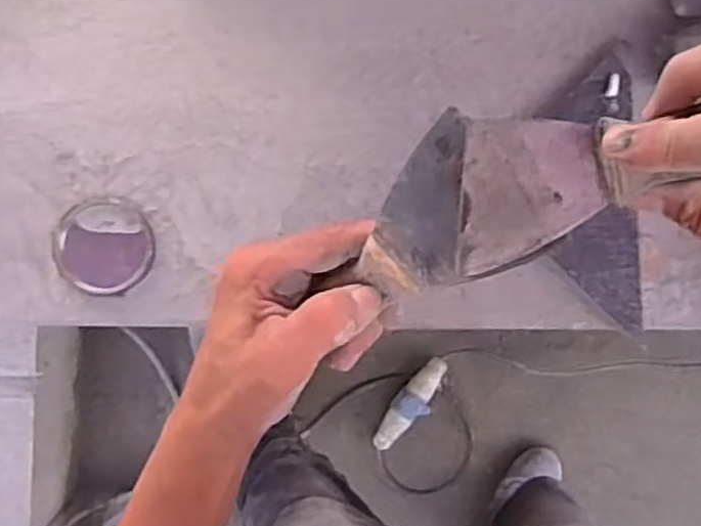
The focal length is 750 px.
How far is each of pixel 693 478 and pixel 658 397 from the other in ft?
0.608

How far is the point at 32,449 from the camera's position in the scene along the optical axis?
132.5cm

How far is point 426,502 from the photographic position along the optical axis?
1448mm

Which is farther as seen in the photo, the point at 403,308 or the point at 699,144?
the point at 403,308

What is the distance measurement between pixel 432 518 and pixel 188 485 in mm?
1154

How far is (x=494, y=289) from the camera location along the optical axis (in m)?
0.710

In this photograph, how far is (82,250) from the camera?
73.1 centimetres

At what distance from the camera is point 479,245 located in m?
0.301

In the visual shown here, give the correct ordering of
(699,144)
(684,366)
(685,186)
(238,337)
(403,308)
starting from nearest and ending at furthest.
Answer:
(699,144) → (685,186) → (238,337) → (403,308) → (684,366)

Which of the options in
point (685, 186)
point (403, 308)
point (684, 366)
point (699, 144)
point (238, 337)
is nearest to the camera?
point (699, 144)

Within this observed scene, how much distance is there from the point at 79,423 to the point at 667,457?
115.9 cm

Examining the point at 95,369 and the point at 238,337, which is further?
the point at 95,369

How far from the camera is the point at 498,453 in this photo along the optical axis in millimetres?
1444

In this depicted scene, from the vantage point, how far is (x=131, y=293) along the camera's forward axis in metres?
0.725

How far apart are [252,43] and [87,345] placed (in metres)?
0.934

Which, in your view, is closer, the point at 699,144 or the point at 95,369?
the point at 699,144

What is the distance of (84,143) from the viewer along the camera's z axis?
752 mm

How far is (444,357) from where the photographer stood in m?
1.478

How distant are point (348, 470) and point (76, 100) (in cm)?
93.0

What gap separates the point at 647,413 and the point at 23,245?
118.4cm

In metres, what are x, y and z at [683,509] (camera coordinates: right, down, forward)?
(0.677, 0.501, 1.426)

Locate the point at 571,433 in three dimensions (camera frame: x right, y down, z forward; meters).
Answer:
(0.441, 0.339, 1.429)

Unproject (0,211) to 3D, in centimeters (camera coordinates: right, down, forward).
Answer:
(-32.1, -4.6, 74.5)
